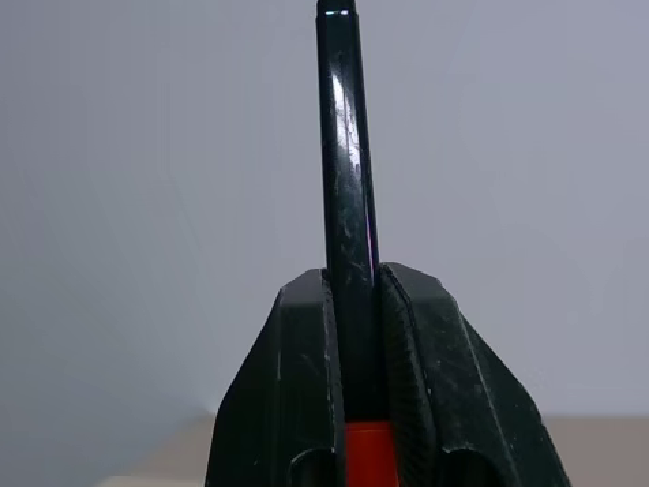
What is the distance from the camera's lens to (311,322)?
7.4 cm

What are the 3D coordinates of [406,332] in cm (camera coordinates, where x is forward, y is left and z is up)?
(7.3, -1.1, -1.2)

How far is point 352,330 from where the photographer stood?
0.090m

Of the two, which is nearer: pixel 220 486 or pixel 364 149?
pixel 220 486

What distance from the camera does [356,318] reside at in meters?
0.091

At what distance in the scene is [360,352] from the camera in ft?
0.292

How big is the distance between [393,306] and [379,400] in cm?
1.6

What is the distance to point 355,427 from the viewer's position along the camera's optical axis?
0.279 ft

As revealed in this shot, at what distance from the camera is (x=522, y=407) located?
64mm

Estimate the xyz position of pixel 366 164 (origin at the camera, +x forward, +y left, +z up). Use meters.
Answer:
(0.100, -0.008, 0.015)

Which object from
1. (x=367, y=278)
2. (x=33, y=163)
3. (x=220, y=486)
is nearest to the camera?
(x=220, y=486)

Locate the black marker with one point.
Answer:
(346, 154)

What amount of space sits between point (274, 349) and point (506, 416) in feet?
0.095

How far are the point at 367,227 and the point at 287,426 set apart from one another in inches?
1.72

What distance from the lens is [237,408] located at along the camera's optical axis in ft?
0.212

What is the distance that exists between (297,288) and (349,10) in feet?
0.199

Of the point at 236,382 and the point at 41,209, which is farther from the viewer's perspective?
the point at 41,209

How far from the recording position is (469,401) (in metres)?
0.063
